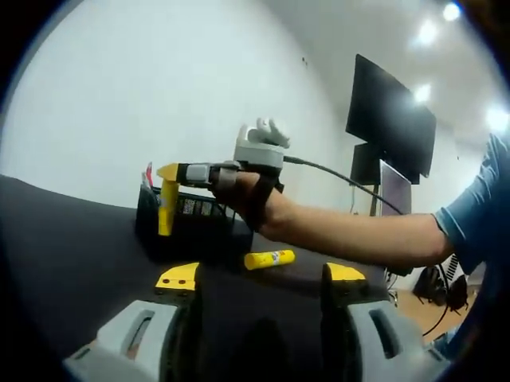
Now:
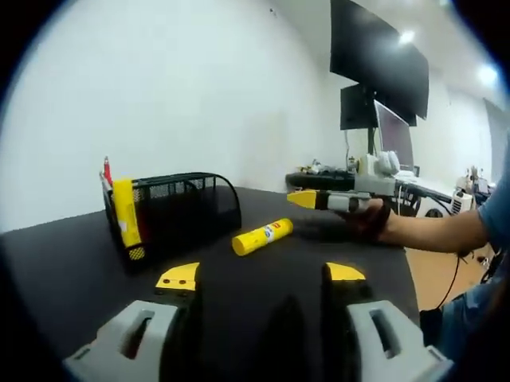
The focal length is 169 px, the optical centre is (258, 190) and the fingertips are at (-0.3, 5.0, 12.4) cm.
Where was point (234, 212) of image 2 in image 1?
[246, 236]
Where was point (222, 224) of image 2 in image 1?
[235, 245]
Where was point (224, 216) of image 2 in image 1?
[237, 238]
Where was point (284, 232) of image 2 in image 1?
[288, 260]
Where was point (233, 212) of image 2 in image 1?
[246, 237]
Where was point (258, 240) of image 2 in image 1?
[266, 260]
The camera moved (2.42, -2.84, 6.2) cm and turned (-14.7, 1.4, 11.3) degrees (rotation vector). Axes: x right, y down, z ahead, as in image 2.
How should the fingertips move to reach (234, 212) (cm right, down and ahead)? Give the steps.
In image 1: (246, 236)
Lens distortion: too large to triangulate
Depth by eye ≈ 31.4 cm
Right of the camera = (x − centre x) × depth ÷ focal length = (234 − 258) × 31.4 ÷ 169 = -4.5 cm
Down from the camera = (y − centre y) × depth ÷ focal length = (212 − 190) × 31.4 ÷ 169 = 4.1 cm
From the fingertips = (right, down, depth) − fingertips = (-4.5, 4.1, 31.4) − (-0.3, 5.0, 12.4) = (-4.2, -0.9, 19.0) cm
Between the fingers? no
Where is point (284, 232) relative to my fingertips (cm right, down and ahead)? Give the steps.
In image 1: (288, 260)
Lens distortion: too large to triangulate
Depth by eye ≈ 27.5 cm
Right of the camera ≈ 4.5 cm
Down from the camera ≈ 7.1 cm
From the fingertips = (right, down, depth) − fingertips = (4.5, 7.1, 27.5) − (-0.3, 5.0, 12.4) = (4.8, 2.1, 15.1) cm
Between the fingers? no
